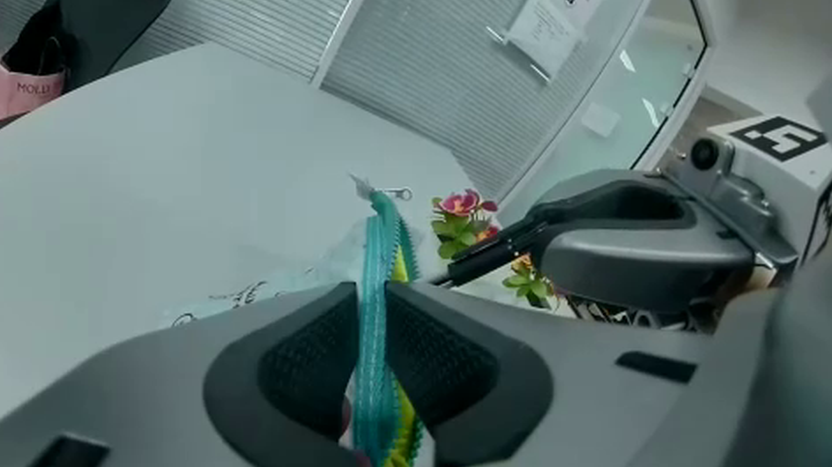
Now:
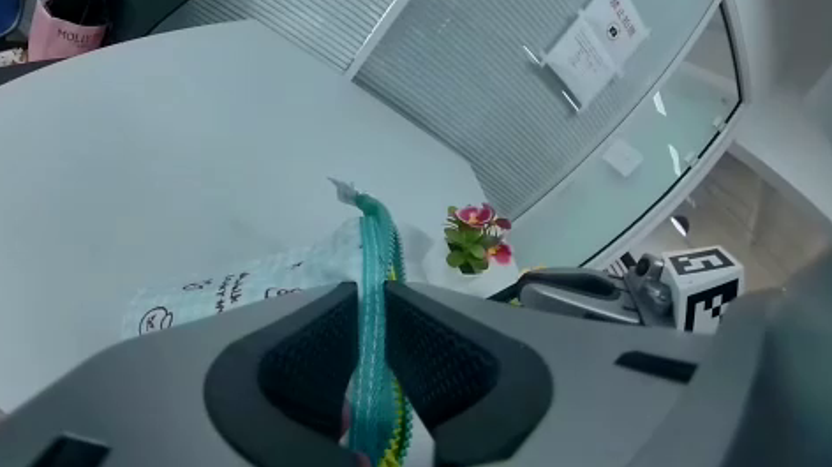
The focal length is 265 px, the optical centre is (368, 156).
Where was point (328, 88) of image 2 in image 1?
[300, 100]
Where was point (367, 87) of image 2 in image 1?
[336, 91]
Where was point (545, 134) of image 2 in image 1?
[519, 110]
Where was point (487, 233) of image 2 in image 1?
[475, 219]
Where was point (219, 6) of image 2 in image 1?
[175, 33]
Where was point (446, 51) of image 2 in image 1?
[409, 44]
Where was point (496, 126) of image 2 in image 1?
[470, 109]
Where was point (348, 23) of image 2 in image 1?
[307, 31]
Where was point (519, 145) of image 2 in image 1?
[495, 124]
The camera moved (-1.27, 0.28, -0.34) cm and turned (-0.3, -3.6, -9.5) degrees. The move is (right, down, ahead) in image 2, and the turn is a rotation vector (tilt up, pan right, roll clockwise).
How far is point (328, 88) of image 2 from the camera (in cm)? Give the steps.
Same point in image 1: (300, 100)
Lens distortion: small
With the camera's turn undone = (300, 100) rotated by (0.3, 3.6, 9.5) degrees = (327, 90)
Disparity in y = 90 - 88 = 2 px, too small to triangulate
Depth ≈ 73.5 cm
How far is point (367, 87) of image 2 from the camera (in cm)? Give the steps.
Same point in image 1: (336, 91)
Lens distortion: small
With the camera's turn undone = (336, 91) rotated by (0.3, 3.6, 9.5) degrees = (364, 87)
Disparity in x = 364 - 367 = -3 px, too small to triangulate
Depth ≈ 96.4 cm
